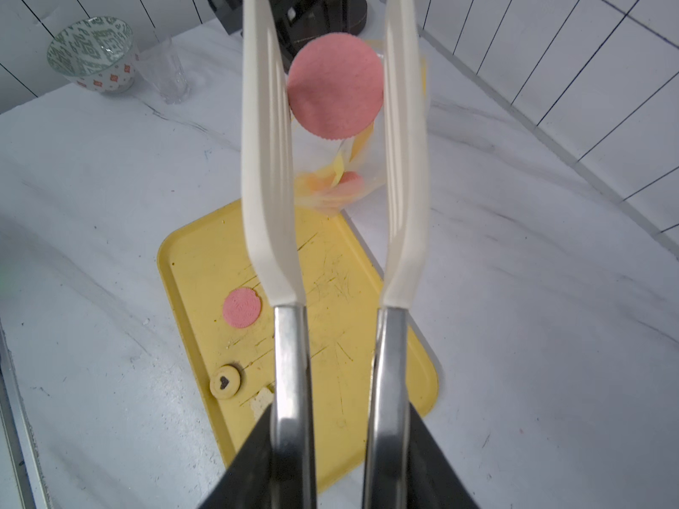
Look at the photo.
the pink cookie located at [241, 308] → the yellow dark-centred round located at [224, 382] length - 7.3 centimeters
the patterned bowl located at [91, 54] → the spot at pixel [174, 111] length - 16.3 centimeters
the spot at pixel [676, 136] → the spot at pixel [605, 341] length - 23.2 centimeters
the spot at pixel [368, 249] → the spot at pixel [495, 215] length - 17.6 centimeters
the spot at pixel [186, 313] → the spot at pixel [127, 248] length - 11.8 centimeters
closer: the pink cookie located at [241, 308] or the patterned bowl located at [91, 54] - The pink cookie
